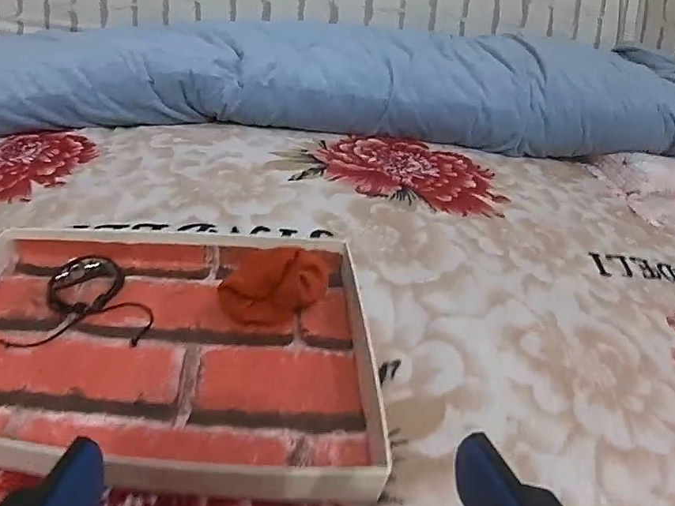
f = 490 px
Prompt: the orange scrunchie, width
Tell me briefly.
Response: 0.083 meters, roughly.

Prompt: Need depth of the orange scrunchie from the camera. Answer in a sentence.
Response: It's roughly 0.361 meters from the lens.

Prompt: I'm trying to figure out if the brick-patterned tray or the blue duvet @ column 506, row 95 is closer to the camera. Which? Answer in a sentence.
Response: I'd say the brick-patterned tray.

